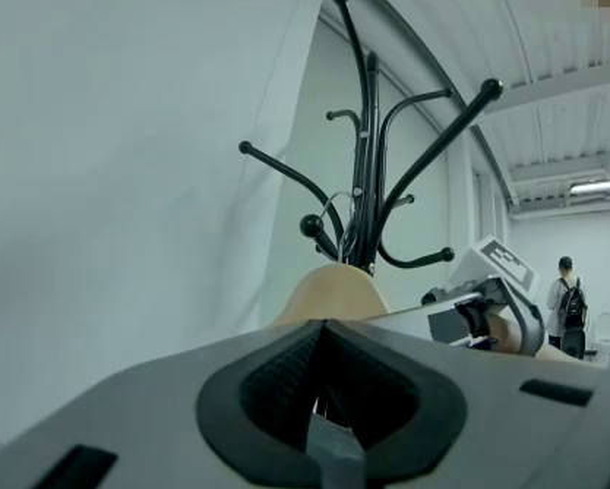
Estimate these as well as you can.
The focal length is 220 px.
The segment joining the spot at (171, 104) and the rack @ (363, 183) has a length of 42.1 centimetres.
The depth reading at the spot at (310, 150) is 76.6 centimetres.
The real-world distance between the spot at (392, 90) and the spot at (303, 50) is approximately 87.6 centimetres.
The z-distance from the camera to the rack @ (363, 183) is 29.1 centimetres.
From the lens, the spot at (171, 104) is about 37.0 centimetres away.
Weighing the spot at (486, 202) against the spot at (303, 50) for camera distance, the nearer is the spot at (303, 50).
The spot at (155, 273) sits 37.6 centimetres from the camera.
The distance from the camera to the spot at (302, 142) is 74.3 centimetres.
